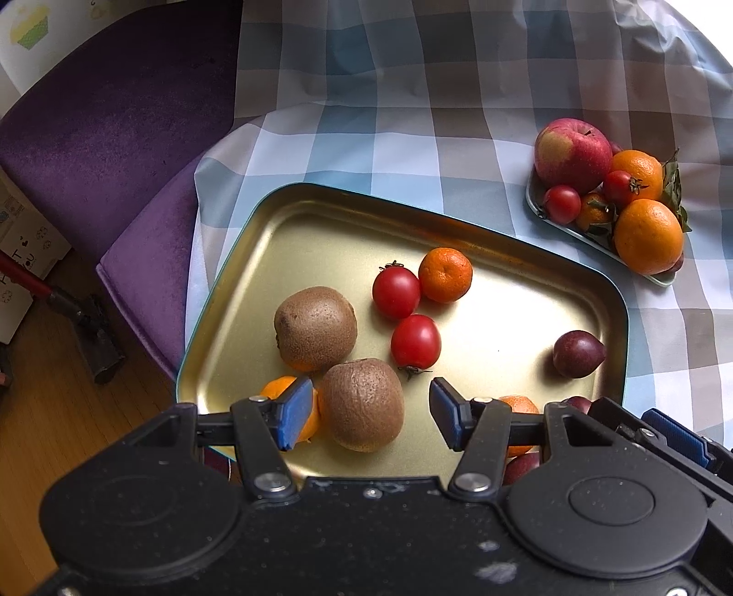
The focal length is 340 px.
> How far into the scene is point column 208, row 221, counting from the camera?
28.0cm
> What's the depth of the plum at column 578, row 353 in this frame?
21.0cm
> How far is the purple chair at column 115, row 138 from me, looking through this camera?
25.0cm
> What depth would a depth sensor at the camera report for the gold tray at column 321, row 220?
28.1cm
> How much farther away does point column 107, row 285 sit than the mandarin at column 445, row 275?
5.7cm
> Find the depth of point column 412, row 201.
29.5cm
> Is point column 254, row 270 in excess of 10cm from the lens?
yep
